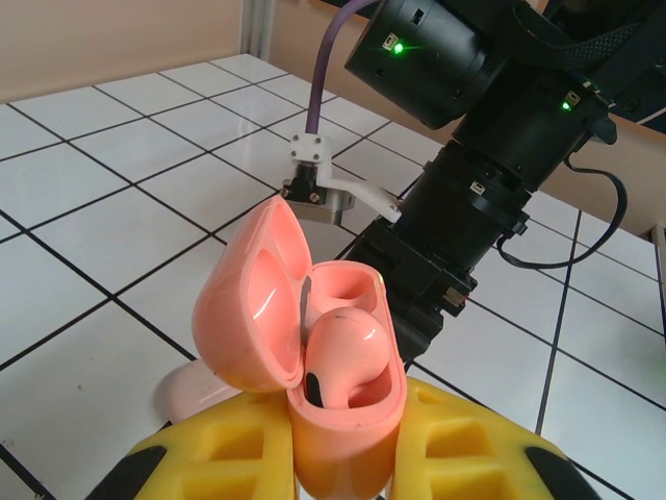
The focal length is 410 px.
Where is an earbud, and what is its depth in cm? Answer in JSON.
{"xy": [348, 351], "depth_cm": 6.9}
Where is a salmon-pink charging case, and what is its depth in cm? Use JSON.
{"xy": [246, 320], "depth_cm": 5.9}
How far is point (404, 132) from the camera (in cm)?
62.2
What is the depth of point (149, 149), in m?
0.440
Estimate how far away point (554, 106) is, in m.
0.196
